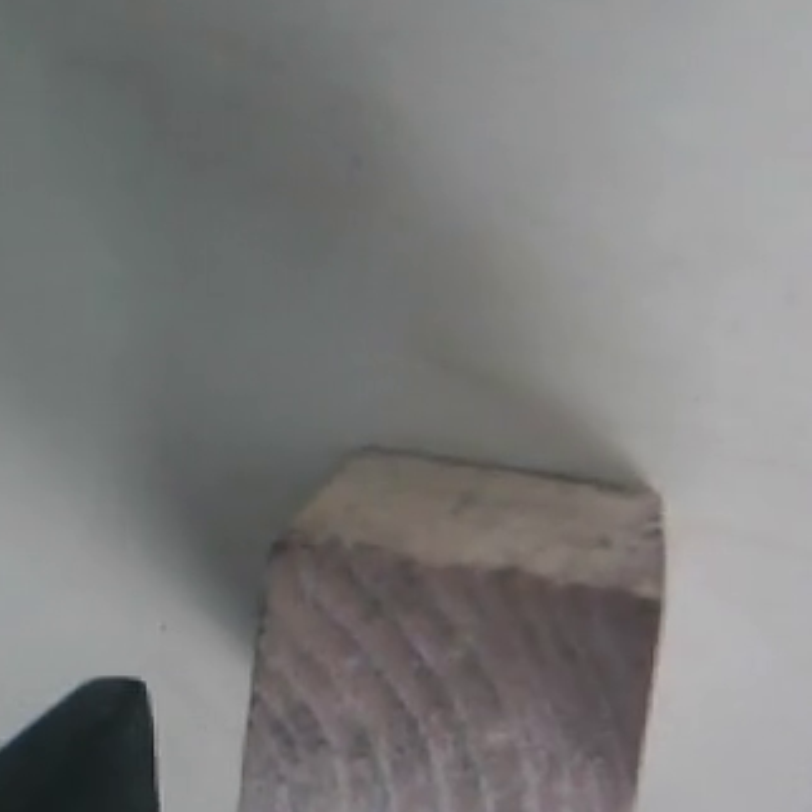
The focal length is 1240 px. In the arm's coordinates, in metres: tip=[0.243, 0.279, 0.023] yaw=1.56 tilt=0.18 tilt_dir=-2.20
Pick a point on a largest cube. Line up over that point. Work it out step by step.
Largest cube: at (457, 636)
Spot straight below the gripper: (480, 752)
Gap right in the picture ~ -0.003 m
Gap up in the picture ~ 0.012 m
Picture right, in the arm's axes = (cos(yaw), sin(yaw)) = (cos(1.56), sin(1.56)) = (0.011, 1.000)
Picture up, in the arm's axes = (-sin(yaw), cos(yaw)) = (-1.000, 0.011)
Move = gap right * picture right + gap up * picture up = -0.003 * (0.011, 1.000) + 0.012 * (-1.000, 0.011) = (-0.012, -0.003) m
Target = tip + move = (0.243, 0.279) + (-0.012, -0.003) = (0.231, 0.276) m
Distance to move = sqrt((-0.012)**2 + (-0.003)**2) = 0.012 m
Lined up already (within 0.02 m)? 0.012 < 0.02, so yes
